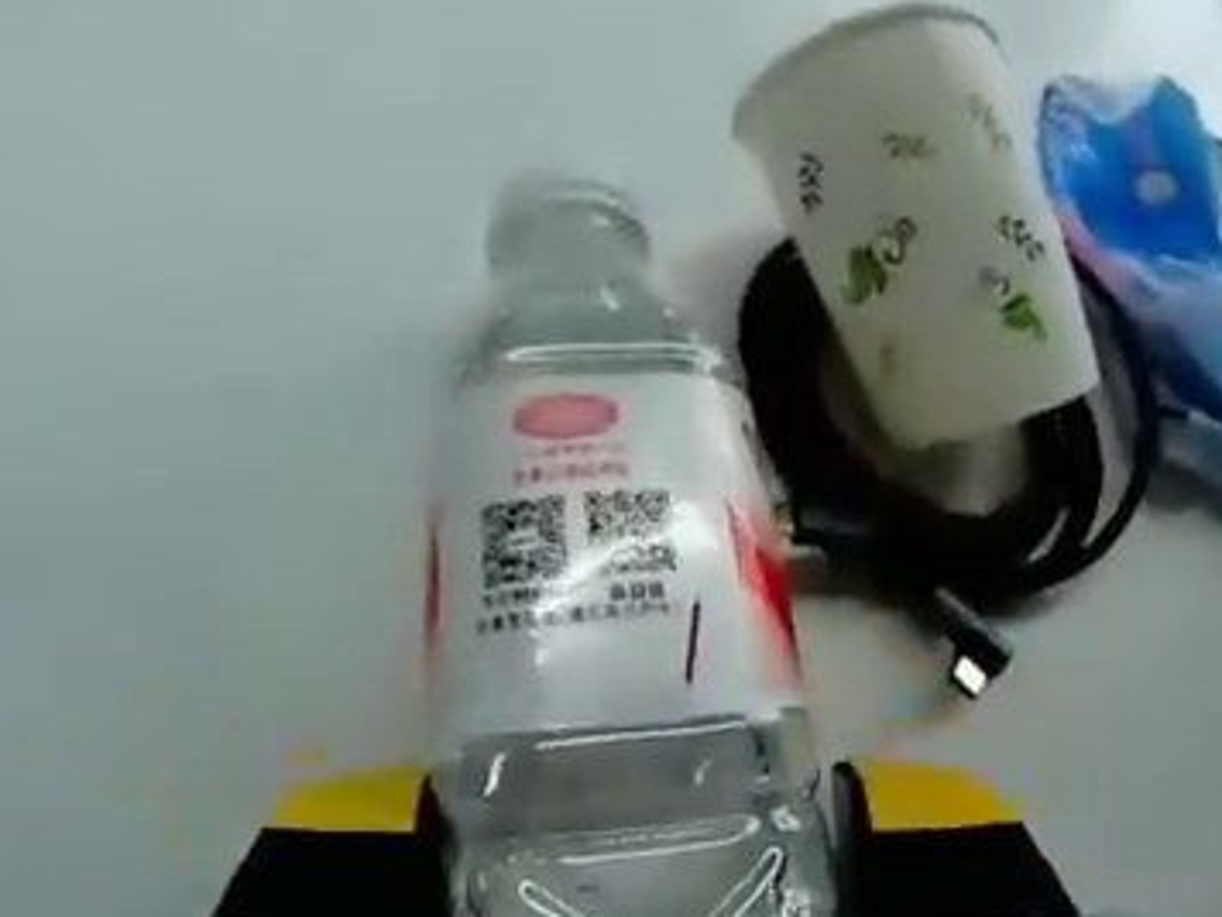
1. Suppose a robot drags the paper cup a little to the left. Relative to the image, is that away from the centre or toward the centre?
Toward the centre.
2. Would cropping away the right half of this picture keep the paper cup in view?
No.
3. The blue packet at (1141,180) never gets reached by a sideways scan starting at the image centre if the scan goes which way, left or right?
Left.
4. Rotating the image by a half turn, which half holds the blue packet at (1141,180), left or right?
Left.
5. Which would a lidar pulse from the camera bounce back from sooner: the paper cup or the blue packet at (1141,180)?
The paper cup.
